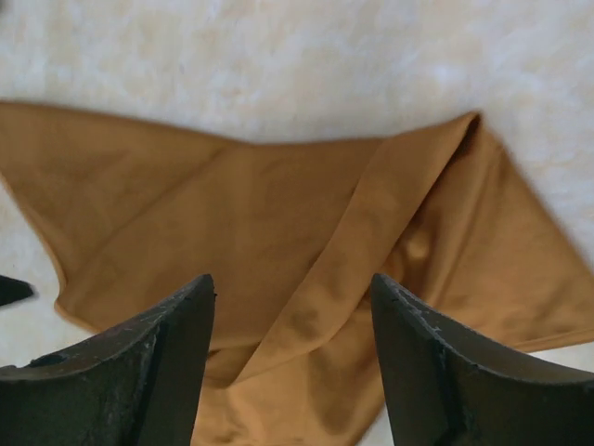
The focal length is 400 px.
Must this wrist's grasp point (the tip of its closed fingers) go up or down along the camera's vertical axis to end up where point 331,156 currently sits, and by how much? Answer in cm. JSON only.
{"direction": "up", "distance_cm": 7.0}

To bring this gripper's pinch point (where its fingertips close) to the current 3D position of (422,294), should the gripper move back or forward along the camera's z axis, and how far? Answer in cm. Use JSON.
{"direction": "forward", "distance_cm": 12.0}

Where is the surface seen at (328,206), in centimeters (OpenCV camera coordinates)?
(2.3, -1.2, 30.0)

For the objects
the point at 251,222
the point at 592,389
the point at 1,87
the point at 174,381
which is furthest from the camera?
the point at 1,87

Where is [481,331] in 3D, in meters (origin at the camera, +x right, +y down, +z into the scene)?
(0.123, 0.072, 0.265)

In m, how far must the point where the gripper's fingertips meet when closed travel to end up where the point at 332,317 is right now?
0.142

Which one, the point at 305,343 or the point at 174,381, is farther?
the point at 305,343

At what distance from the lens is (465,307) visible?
269 mm

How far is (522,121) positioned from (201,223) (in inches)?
9.83

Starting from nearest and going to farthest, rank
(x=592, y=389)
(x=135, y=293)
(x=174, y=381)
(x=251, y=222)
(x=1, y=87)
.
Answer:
(x=592, y=389)
(x=174, y=381)
(x=251, y=222)
(x=135, y=293)
(x=1, y=87)

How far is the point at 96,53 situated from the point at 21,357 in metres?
0.324

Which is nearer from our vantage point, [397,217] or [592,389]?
[592,389]

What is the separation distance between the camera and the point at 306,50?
30.2 cm

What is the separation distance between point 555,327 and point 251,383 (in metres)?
0.226

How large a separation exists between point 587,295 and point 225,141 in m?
0.275

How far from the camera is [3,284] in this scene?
23.6cm

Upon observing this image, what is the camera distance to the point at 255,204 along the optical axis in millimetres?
321

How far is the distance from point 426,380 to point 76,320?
383 millimetres

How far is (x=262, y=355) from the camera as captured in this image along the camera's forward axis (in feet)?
1.001

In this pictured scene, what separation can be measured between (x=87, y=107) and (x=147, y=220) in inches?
4.93

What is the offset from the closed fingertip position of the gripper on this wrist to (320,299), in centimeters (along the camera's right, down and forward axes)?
(1.9, 3.3, 13.6)

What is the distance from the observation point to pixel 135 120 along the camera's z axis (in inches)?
14.12

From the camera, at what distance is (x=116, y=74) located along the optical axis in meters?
0.364

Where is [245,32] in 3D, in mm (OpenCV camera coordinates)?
(-41, -151, 318)

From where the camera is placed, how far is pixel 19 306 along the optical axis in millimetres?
424

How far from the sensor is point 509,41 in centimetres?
25.5
